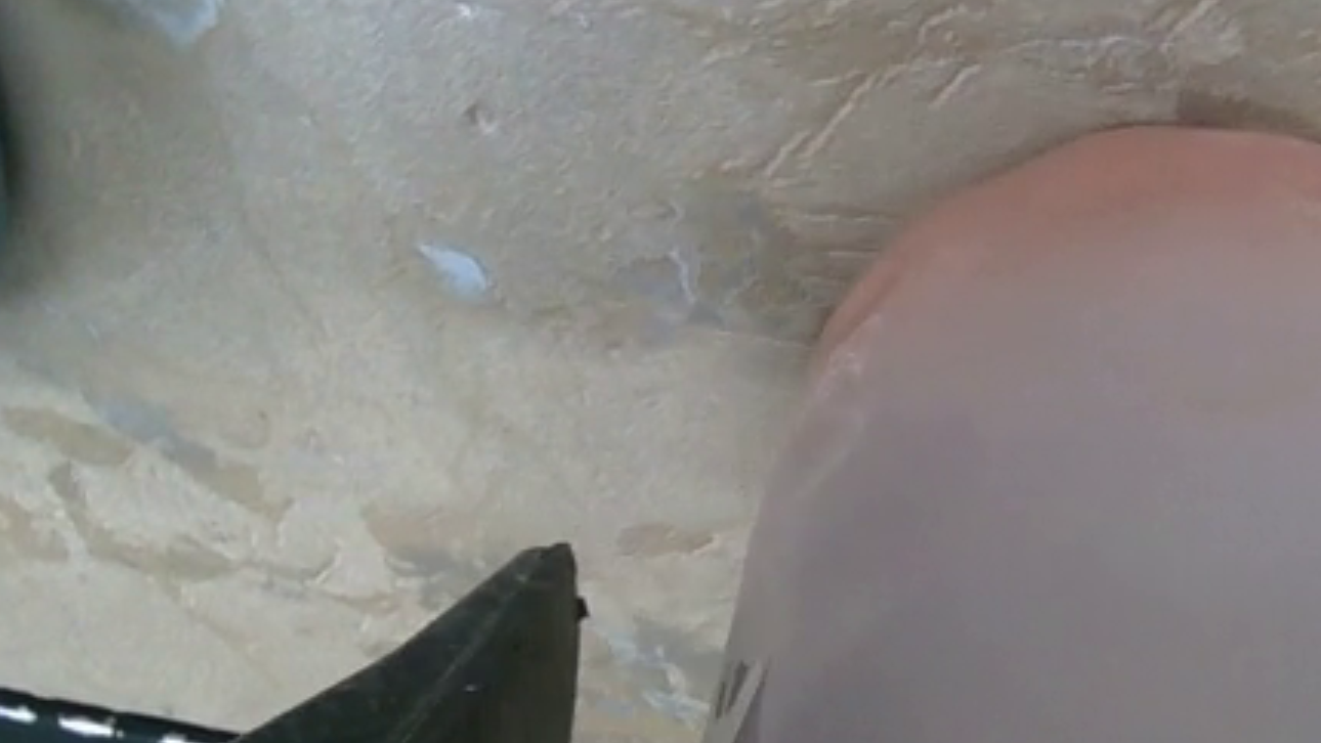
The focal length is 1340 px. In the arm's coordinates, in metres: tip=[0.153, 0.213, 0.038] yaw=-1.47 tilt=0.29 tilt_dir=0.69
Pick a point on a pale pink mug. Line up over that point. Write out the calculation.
Pale pink mug: at (1236, 492)
Where the gripper would land: (763, 653)
Offset right in the image ≈ 0.040 m
Offset up in the image ≈ 0.045 m
Image right, in the arm's axes = (cos(yaw), sin(yaw)) = (cos(-1.47), sin(-1.47)) = (0.101, -0.995)
Image up, in the arm's axes = (-sin(yaw), cos(yaw)) = (0.995, 0.101)
Move = offset right × image right + offset up × image up = 0.040 × (0.101, -0.995) + 0.045 × (0.995, 0.101) = (0.049, -0.035) m
Goal = tip + move = (0.153, 0.213) + (0.049, -0.035) = (0.202, 0.178) m
Distance to move = √(0.049² + (-0.035)²) = 0.060 m
Lined up before the move (within 0.02 m)? 0.060 ≥ 0.02, so no
